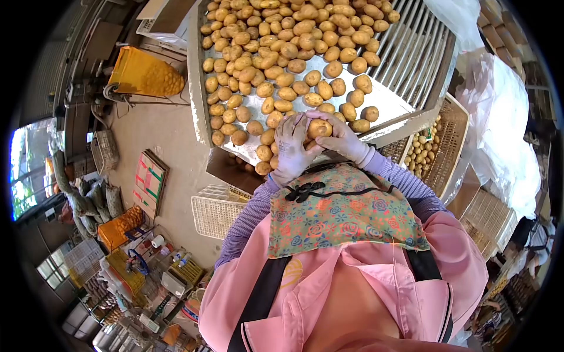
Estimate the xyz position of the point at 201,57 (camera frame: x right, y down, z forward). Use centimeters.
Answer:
(-31.3, -43.2, 49.3)

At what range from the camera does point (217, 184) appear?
1.559m

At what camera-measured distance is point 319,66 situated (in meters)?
0.491

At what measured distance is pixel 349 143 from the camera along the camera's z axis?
35.2 centimetres

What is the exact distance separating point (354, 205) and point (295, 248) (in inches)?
4.39

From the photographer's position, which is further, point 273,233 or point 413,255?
point 273,233

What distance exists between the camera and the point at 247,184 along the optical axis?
0.876 metres

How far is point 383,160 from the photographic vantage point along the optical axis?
354 mm

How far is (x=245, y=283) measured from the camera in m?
0.206

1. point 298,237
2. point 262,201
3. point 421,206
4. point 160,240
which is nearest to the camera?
point 298,237

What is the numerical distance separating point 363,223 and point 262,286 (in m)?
0.152

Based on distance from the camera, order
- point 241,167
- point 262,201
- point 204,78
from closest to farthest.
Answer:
1. point 262,201
2. point 204,78
3. point 241,167

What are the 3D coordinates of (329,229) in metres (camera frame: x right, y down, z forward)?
(0.054, 0.069, 0.225)

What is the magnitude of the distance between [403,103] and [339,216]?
492 millimetres

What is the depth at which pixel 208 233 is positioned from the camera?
1346 millimetres

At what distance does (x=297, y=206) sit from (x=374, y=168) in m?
0.199

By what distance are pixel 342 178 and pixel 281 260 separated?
198 millimetres

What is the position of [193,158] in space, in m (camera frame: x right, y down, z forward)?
(-0.867, -0.159, 1.494)

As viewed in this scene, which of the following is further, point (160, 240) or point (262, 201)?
point (160, 240)

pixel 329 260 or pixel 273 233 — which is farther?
pixel 273 233

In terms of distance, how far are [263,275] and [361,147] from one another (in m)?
0.309

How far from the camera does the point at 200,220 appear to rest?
132.3cm

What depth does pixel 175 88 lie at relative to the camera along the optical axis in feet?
4.087
